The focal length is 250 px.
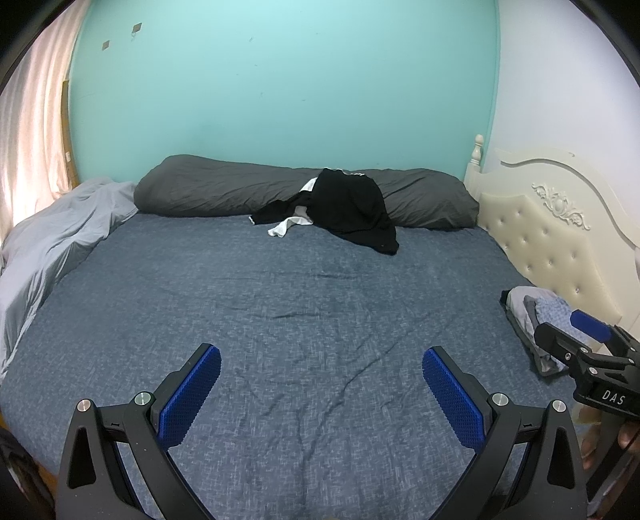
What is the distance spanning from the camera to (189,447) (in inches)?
12.41

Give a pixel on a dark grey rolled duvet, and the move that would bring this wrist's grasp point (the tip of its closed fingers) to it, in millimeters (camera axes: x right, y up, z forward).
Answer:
[224, 188], offset (-424, 406, 863)

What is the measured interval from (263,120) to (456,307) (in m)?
1.243

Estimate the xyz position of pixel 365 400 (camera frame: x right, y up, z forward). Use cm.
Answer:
(9.7, -27.2, 46.7)

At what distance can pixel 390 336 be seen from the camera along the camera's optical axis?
0.617 m

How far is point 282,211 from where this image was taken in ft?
3.427

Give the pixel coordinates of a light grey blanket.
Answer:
(60,240)

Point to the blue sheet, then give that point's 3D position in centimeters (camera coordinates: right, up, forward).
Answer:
(304, 296), at (-4.4, -7.0, 70.3)

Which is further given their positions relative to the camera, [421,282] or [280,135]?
[280,135]

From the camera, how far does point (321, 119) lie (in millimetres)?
1118

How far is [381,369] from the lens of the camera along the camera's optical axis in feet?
1.749

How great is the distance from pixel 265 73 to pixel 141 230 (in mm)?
985

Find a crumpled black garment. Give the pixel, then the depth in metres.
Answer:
[352,208], 1.081 metres

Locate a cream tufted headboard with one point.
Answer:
(548,248)

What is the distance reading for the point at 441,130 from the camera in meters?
1.151

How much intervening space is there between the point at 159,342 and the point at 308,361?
0.363 m

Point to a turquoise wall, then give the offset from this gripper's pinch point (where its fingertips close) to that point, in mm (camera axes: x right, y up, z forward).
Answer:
[280,88], offset (-203, 982, 869)

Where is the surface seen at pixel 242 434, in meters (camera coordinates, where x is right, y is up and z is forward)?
(-0.144, -0.302, 0.368)

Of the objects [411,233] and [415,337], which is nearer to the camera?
[415,337]

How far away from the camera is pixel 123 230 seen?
0.853 meters

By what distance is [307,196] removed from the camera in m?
1.033

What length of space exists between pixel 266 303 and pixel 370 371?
0.327m

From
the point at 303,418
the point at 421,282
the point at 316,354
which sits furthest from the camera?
the point at 421,282
